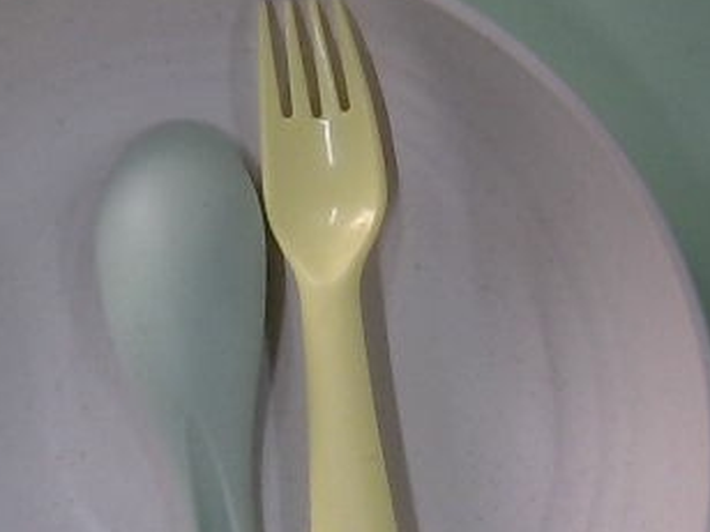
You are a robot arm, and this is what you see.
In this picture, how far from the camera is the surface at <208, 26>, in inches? Somewhere near 8.5 in.
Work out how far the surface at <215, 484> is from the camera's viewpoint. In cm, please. Around 22.6 cm.
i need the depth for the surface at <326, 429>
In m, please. Roughly 0.222 m.
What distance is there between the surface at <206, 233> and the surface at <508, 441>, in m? 0.077 m
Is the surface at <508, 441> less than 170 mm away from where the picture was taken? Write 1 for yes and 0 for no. 0
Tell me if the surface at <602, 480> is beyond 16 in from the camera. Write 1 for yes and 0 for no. 0
